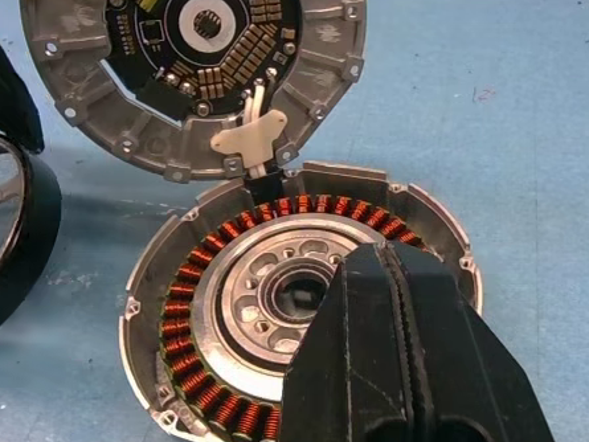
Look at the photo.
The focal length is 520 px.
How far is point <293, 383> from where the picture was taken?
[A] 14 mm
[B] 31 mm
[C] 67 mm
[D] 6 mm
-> C
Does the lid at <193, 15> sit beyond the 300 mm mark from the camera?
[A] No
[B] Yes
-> A
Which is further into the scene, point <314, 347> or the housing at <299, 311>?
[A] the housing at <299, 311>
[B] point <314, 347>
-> A
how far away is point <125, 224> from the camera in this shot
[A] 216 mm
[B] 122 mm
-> A
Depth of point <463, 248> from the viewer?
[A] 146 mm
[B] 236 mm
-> A
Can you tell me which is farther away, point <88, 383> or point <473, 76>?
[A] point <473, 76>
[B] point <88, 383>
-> A
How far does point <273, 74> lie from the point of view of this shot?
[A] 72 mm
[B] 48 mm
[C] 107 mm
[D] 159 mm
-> D
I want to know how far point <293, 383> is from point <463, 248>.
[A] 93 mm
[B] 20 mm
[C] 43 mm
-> A
